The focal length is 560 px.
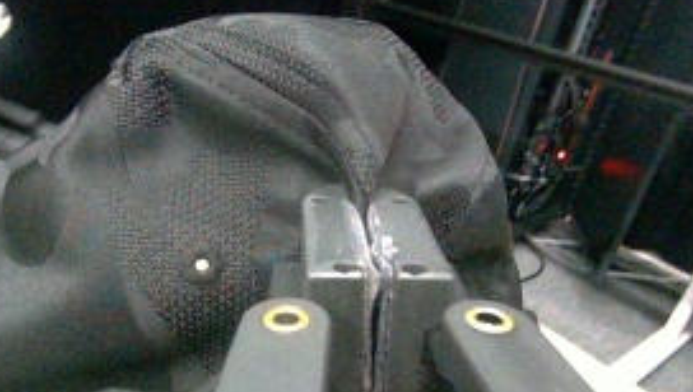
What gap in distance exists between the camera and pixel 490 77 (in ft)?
5.08

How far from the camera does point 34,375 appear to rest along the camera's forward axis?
116 mm

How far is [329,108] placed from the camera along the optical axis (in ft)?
0.45

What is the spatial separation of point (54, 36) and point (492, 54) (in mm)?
1080

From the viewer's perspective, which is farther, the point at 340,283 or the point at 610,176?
the point at 610,176

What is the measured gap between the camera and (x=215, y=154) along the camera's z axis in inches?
5.31

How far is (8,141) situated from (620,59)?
2.15m

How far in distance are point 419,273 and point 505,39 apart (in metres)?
1.32

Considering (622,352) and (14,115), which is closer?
(14,115)

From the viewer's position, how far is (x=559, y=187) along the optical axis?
2130 mm

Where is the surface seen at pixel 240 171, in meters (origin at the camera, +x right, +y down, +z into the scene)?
(-0.026, -0.006, 0.133)

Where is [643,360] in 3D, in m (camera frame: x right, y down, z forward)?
(0.815, 0.455, 1.585)

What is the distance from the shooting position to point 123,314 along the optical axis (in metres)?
0.12

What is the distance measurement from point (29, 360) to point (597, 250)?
1.94m

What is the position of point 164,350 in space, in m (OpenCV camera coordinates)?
(-0.040, 0.034, 0.118)

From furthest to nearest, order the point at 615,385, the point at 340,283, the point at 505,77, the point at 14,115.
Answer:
the point at 505,77 → the point at 615,385 → the point at 14,115 → the point at 340,283

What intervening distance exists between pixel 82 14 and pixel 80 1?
27 millimetres

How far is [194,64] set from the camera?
0.14 m

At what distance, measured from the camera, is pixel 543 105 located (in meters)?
2.07

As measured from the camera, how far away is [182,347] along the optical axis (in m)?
0.12

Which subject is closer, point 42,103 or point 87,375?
point 87,375

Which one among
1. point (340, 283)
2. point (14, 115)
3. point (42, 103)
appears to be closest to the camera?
point (340, 283)
